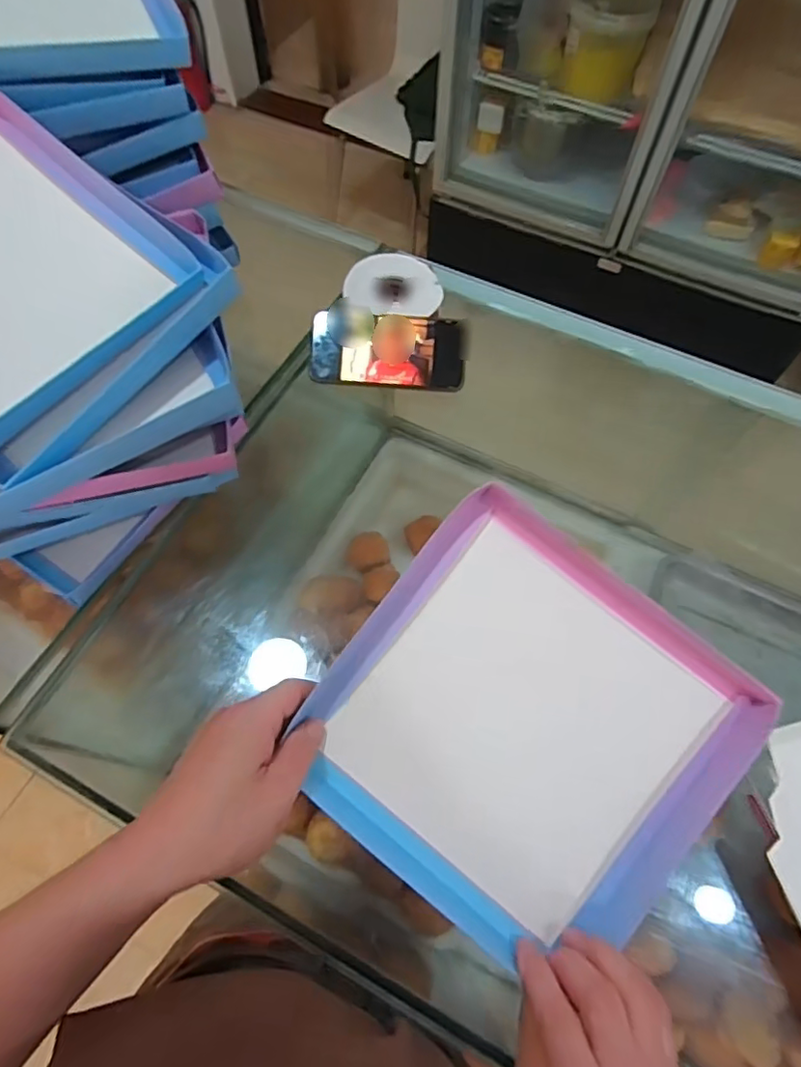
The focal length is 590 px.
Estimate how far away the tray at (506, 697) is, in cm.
38.5
